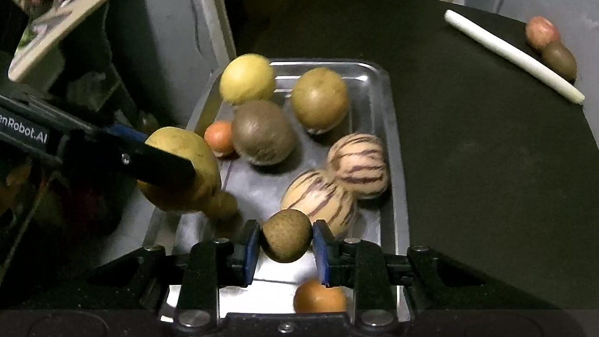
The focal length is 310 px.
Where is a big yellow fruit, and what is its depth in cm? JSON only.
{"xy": [246, 79], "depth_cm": 30.3}
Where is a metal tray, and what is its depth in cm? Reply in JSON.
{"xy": [258, 188], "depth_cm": 28.0}
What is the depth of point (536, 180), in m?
0.25
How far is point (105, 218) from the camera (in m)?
1.05
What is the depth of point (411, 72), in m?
0.36
